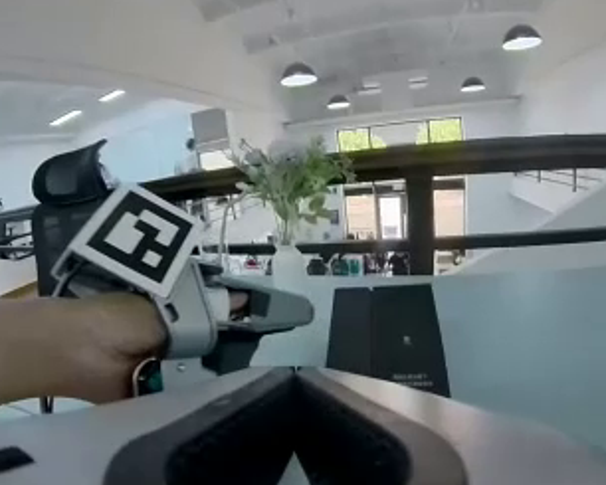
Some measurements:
Operator: For pixel column 492, row 379 and pixel column 143, row 46, which is farther from the camera? Tell me briefly.
Robot: That would be pixel column 143, row 46.
Operator: For pixel column 547, row 385 and pixel column 244, row 339, which is farther from the camera? Tell me briefly.
Robot: That would be pixel column 547, row 385.
Operator: For pixel column 319, row 58 and pixel column 416, row 286, which is farther from the camera? Tell me briefly.
Robot: That would be pixel column 319, row 58.
Operator: Less than 200 centimetres between the lens and pixel column 331, row 20? Reply YES or NO.
Robot: NO
